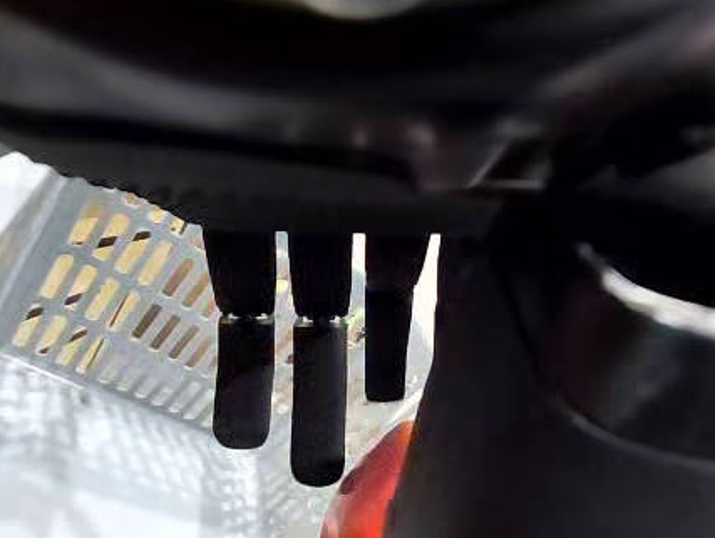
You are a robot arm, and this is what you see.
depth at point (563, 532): 51mm.
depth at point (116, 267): 330mm.
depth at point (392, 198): 63mm.
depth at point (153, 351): 365mm.
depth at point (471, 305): 62mm.
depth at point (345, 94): 51mm.
